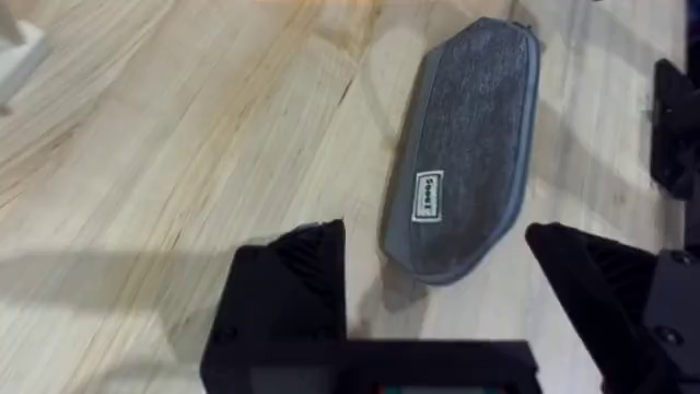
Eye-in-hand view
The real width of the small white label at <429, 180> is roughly 19mm.
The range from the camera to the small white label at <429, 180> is 283mm.
